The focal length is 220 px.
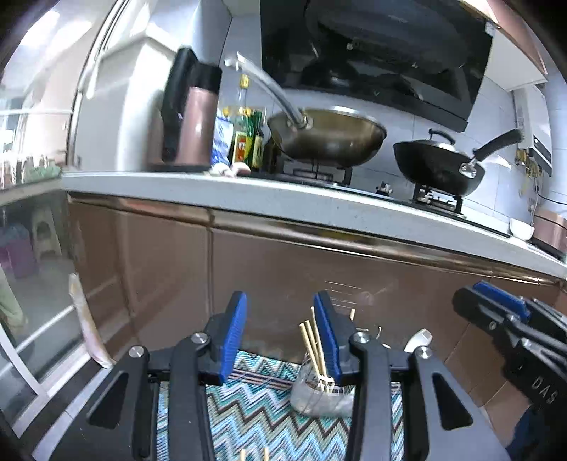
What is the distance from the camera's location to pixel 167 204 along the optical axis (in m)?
0.341

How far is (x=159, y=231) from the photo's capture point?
36.1 cm

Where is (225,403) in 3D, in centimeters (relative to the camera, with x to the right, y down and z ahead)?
(-9.2, 27.7, 28.0)

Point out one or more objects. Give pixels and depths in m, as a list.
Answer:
- pink kettle [191,121]: 0.360 m
- steel wok [330,135]: 0.440 m
- white countertop [284,202]: 0.303 m
- black pan [439,167]: 0.428 m
- holder [319,397]: 0.253 m

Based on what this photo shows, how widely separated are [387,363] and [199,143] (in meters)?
0.459

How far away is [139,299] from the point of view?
42.9 cm

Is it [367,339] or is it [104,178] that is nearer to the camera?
[367,339]

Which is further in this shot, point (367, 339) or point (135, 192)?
point (135, 192)

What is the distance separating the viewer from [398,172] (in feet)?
2.538

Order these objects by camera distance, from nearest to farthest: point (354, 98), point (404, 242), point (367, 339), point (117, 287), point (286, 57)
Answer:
point (367, 339) → point (404, 242) → point (117, 287) → point (286, 57) → point (354, 98)

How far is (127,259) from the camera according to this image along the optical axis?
0.399 meters

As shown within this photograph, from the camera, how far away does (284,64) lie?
2.032ft

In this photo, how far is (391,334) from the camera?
1.154ft

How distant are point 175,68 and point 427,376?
47.6 cm

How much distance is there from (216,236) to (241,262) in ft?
0.195

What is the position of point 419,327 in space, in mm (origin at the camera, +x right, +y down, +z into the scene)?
(273, 175, 339)

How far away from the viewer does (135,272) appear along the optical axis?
15.95 inches

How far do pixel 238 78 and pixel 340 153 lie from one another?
2.120 feet
